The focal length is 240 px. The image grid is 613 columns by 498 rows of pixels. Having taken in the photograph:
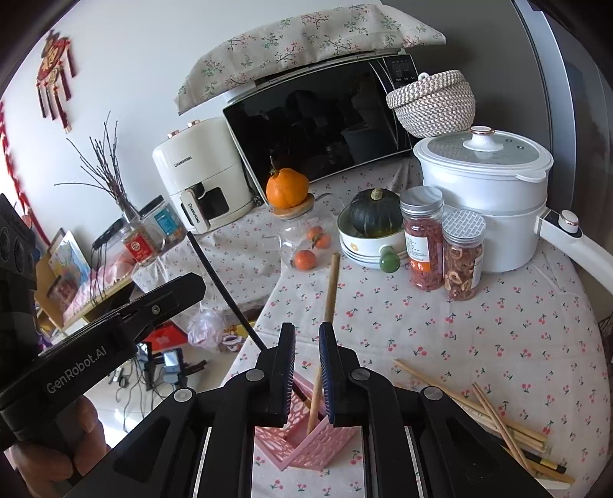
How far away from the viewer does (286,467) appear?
136 mm

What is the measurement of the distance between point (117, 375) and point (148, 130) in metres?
1.26

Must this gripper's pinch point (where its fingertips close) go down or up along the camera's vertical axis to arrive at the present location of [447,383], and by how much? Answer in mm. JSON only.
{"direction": "down", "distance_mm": 97}

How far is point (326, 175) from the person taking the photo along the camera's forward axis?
1.672 feet

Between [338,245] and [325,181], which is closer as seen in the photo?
[338,245]

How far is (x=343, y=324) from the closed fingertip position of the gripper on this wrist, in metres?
0.23

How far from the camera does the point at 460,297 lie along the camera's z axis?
28.8 centimetres

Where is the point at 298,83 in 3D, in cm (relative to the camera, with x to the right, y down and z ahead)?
(-2.0, -38.1, 37.1)

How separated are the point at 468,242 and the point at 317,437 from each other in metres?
0.25

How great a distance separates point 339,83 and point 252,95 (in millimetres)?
183

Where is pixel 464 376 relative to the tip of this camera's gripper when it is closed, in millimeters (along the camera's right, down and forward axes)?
(184, 90, 86)

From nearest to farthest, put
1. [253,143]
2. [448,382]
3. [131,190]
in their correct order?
[448,382], [253,143], [131,190]

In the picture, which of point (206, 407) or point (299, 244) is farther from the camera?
point (299, 244)

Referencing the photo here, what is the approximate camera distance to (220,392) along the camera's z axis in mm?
70

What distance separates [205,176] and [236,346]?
56.0 cm

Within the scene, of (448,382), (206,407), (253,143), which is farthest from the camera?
(253,143)

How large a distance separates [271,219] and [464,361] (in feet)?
1.72

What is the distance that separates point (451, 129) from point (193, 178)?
1.882 feet

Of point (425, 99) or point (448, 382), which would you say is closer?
point (448, 382)

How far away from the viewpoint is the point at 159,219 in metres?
0.58

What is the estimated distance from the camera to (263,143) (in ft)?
1.46

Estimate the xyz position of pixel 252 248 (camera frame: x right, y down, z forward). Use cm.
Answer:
(-15.3, -5.8, 63.1)

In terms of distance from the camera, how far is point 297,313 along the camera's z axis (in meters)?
0.40

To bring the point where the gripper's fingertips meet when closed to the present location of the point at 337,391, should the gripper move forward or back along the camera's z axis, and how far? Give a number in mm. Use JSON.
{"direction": "back", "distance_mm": 56}

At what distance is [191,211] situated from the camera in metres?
0.51

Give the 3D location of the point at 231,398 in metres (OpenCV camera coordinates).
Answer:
(-0.024, 0.041, 0.064)

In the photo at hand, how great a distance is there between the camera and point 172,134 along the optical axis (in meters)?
0.50
